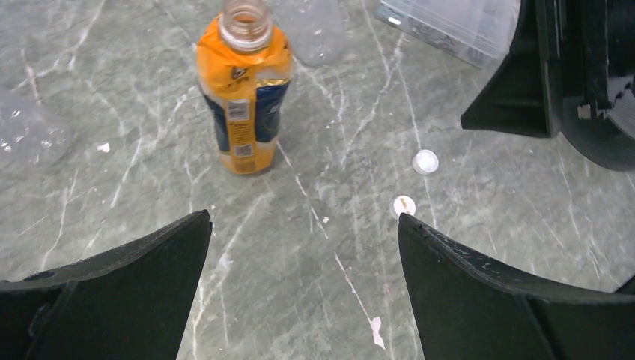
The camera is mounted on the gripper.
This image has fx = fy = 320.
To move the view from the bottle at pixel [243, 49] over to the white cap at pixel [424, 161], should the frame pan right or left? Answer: right
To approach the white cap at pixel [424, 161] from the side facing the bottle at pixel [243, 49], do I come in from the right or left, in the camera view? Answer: left
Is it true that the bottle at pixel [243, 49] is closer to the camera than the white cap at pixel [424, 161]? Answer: yes
